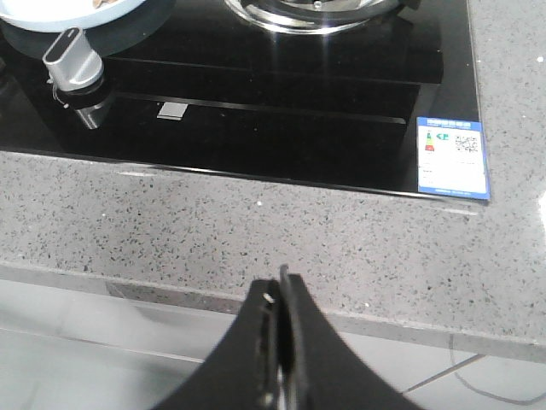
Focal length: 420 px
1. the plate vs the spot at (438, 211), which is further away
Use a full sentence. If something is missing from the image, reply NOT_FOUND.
In this photo, of the plate and the spot at (438, 211), the more distant one is the plate.
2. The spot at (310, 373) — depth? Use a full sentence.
In this image, the depth of the spot at (310, 373) is roughly 0.070m.
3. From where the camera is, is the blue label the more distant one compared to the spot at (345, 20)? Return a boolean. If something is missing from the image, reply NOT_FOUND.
False
